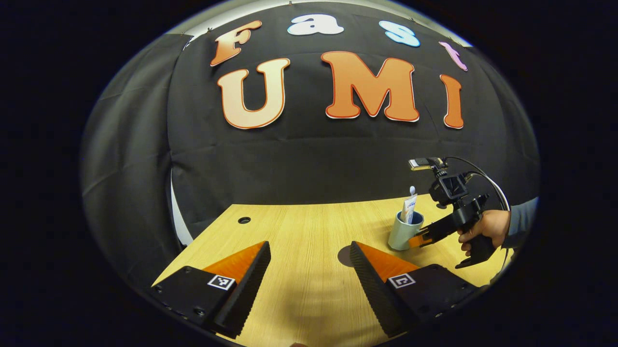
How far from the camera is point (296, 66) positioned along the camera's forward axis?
0.447 metres

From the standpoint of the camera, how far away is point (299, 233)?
1.667ft

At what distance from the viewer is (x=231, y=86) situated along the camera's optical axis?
488 millimetres

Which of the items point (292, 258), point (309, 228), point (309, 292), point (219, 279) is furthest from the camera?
point (309, 228)

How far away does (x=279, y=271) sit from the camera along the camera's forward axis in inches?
13.28

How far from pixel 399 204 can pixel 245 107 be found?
0.832m

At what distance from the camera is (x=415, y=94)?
442 millimetres

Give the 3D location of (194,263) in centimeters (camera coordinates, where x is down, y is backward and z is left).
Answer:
(31.8, -31.0, 36.3)

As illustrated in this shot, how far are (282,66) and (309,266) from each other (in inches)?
30.38

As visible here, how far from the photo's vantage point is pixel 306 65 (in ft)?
1.454

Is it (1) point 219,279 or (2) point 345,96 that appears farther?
(2) point 345,96

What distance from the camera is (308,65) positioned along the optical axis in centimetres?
44.3

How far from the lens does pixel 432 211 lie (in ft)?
1.714

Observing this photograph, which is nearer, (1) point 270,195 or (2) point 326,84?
(2) point 326,84

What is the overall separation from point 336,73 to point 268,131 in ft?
1.215

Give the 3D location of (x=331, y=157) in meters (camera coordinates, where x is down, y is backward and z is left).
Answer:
(-0.084, -0.600, -0.092)

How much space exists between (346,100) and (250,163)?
1.576 ft
